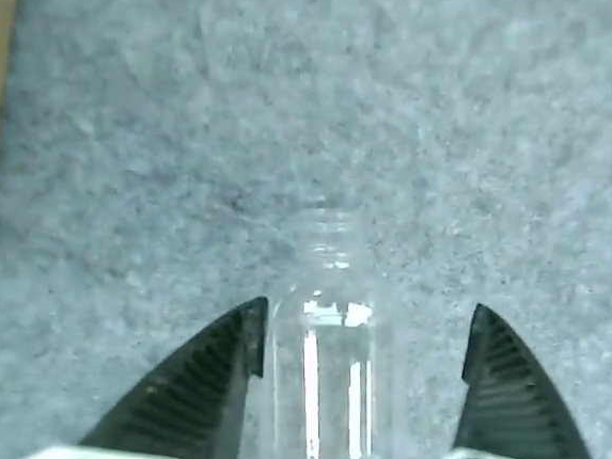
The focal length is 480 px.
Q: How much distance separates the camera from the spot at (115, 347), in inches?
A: The spot at (115, 347) sits about 5.7 inches away.
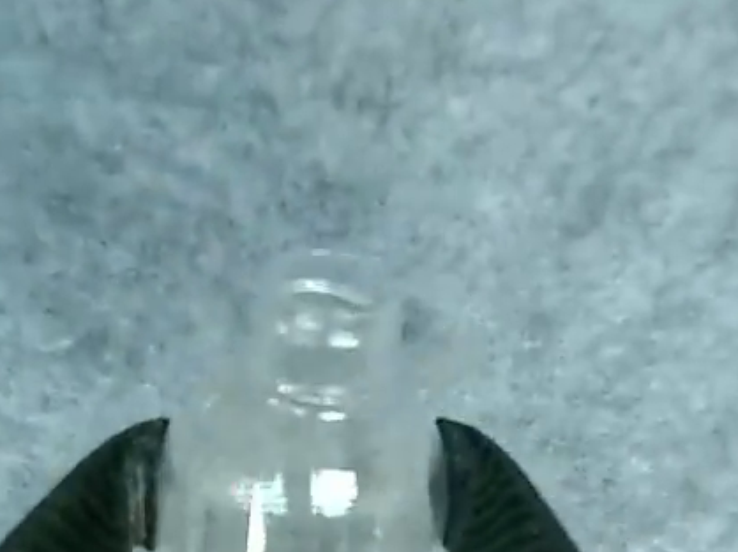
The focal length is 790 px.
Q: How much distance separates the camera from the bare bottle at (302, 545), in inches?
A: The bare bottle at (302, 545) sits about 5.1 inches away.
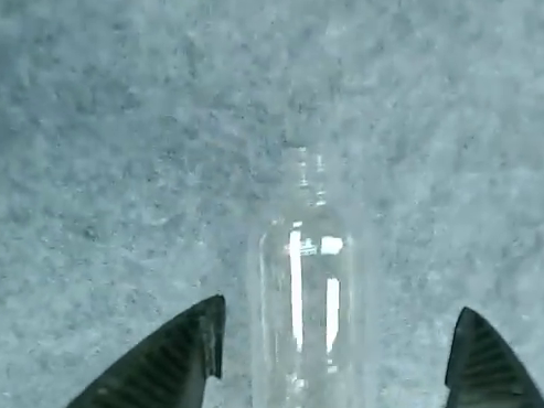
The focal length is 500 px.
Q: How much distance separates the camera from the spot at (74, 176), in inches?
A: The spot at (74, 176) sits about 6.4 inches away.
